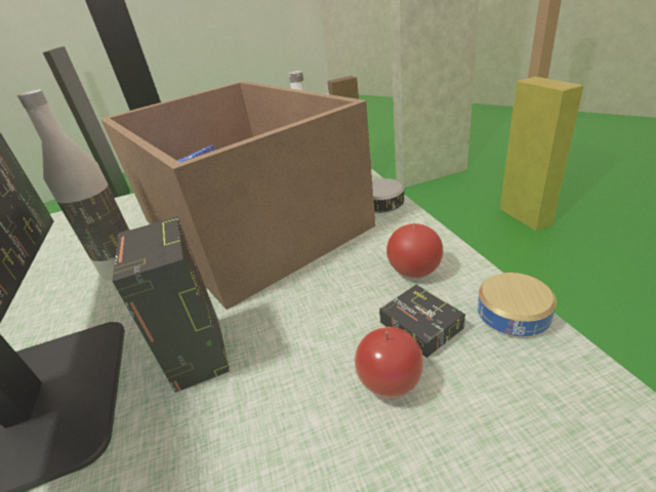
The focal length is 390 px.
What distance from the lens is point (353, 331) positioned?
19.53 inches

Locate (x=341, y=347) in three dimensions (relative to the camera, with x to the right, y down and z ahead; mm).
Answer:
(17, 125, 476)

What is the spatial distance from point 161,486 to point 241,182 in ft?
1.11

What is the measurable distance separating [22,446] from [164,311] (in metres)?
0.21

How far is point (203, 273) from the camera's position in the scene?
0.58m

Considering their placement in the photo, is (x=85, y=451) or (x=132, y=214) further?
(x=132, y=214)

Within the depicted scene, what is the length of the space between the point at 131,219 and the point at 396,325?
0.66 m

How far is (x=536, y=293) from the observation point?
46.1 centimetres

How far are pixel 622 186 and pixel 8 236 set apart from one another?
9.336 ft

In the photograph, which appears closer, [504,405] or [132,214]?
[504,405]

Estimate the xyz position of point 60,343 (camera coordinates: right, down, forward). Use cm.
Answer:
(-36.8, 13.5, 53.4)

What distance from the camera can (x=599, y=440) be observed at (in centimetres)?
34.9

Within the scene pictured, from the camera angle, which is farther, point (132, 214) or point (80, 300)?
point (132, 214)

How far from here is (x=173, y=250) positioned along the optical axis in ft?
1.28

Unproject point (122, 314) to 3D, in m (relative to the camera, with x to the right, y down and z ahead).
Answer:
(-0.311, 0.103, 0.586)

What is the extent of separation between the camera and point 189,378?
0.45m

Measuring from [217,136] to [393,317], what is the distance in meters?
0.60

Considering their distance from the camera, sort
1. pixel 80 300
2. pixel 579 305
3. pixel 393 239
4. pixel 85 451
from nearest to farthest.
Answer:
pixel 85 451, pixel 393 239, pixel 80 300, pixel 579 305

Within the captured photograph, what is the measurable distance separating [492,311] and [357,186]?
289mm

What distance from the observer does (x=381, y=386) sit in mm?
379

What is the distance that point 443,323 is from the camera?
1.487 feet

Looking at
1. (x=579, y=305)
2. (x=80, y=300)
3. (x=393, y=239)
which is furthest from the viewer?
(x=579, y=305)

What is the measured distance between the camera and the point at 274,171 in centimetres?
52.5
